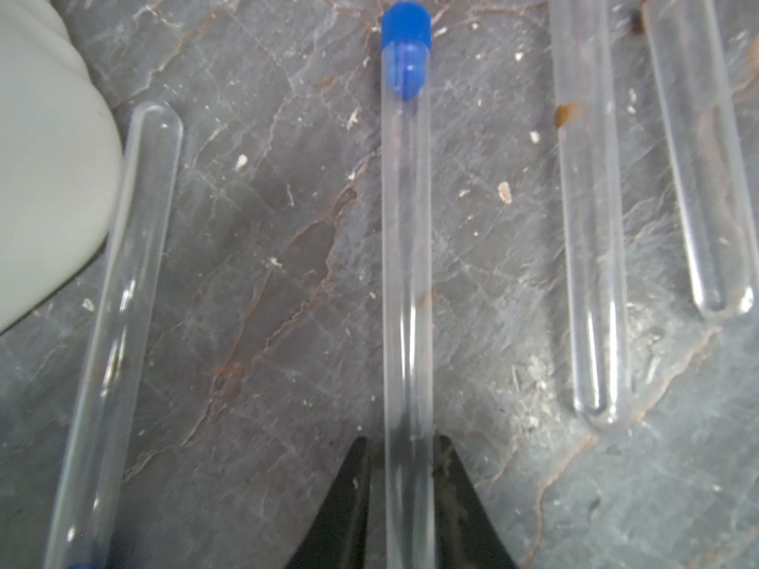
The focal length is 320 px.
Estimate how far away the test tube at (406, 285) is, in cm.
9.8
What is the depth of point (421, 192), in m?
0.10
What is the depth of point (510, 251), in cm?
9.9
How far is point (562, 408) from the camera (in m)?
0.10
